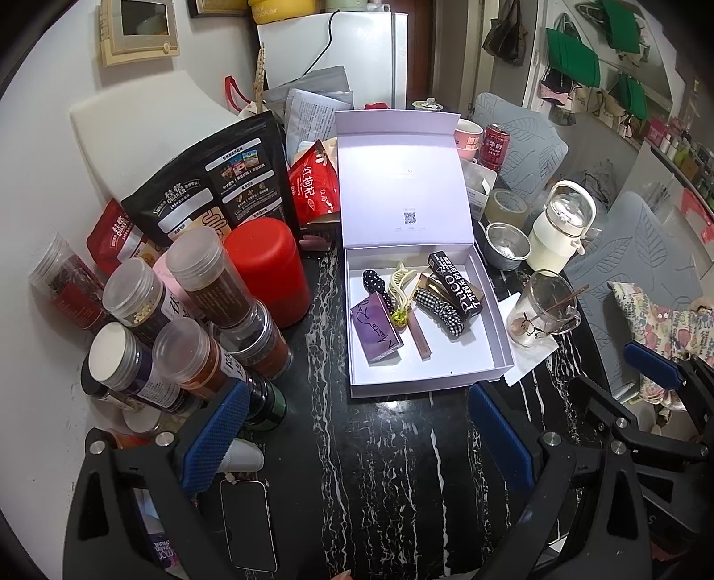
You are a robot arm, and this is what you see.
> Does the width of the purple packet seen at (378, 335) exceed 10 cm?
Nope.
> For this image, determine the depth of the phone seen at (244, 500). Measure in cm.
About 27.4 cm.
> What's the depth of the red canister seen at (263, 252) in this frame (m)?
About 0.309 m.
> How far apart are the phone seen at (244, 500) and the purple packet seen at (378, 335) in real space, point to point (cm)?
About 30.3 cm.
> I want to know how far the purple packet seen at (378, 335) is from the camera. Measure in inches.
About 14.8 in.
